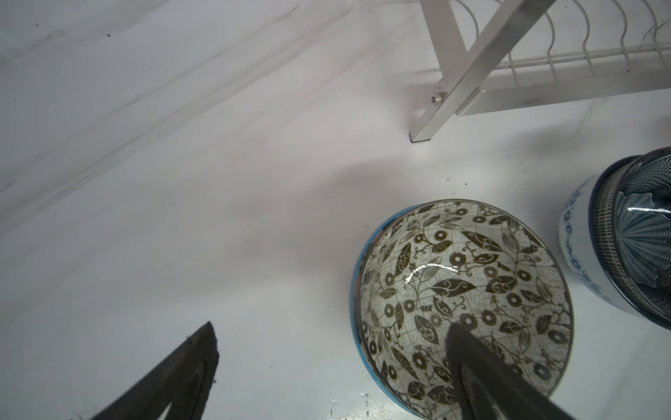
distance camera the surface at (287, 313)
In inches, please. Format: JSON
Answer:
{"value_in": 7.4}
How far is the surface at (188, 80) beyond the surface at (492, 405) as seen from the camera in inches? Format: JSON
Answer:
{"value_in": 5.7}
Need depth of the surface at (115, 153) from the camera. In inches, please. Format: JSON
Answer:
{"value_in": 8.0}
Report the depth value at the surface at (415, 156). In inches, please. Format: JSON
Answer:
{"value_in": 8.7}
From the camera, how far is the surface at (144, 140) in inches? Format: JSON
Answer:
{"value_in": 8.2}
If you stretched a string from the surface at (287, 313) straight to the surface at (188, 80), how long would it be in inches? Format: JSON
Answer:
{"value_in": 8.6}
